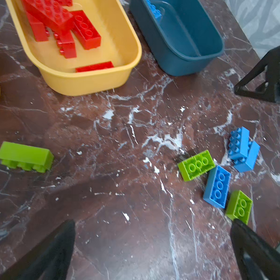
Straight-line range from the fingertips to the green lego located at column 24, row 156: 18.0 cm.
